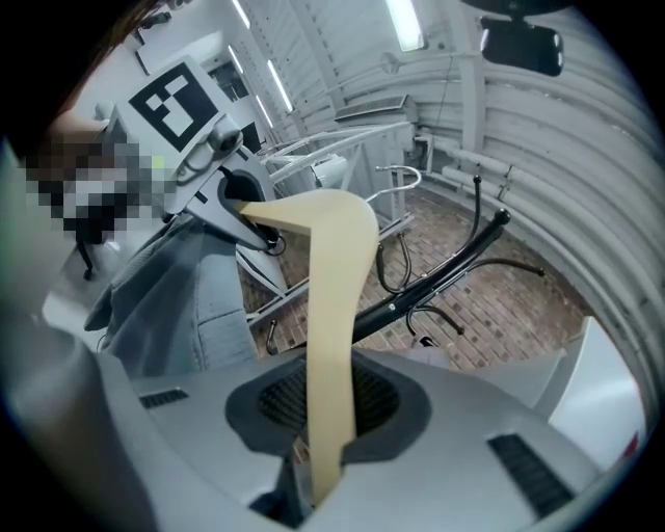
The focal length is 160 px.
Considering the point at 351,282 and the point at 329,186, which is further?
the point at 329,186

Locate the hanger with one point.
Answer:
(334, 311)

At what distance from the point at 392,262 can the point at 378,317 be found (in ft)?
2.33

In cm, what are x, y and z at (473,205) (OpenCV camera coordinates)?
(116.3, -51.0, 100.4)

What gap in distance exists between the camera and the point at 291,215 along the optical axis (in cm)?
12.4

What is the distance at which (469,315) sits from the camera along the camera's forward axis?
24.18 inches

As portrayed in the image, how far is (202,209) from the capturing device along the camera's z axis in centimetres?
10.8

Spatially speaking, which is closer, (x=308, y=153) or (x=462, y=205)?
(x=462, y=205)

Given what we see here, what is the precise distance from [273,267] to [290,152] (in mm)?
1057

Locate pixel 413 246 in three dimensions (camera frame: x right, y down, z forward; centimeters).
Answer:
(52.0, -12.9, 96.1)

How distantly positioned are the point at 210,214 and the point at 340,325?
14.1 cm

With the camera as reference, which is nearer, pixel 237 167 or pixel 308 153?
pixel 237 167

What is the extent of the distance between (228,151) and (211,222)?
69mm

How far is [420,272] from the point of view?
0.84 meters

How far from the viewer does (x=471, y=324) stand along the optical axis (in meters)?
0.59

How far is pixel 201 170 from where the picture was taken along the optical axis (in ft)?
0.32

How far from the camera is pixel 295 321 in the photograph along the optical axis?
893 mm

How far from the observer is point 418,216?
1.11 m
